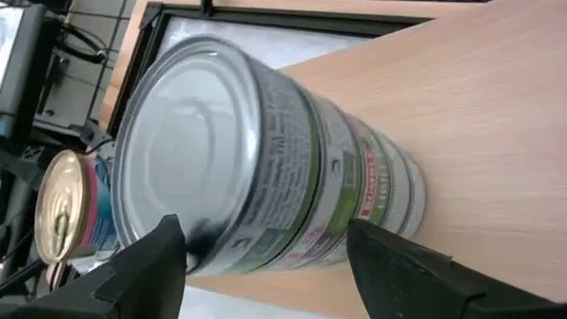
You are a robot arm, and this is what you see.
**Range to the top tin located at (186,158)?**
around 118 mm

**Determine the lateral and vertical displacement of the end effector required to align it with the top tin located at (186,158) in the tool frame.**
28 mm to the left; 19 mm up

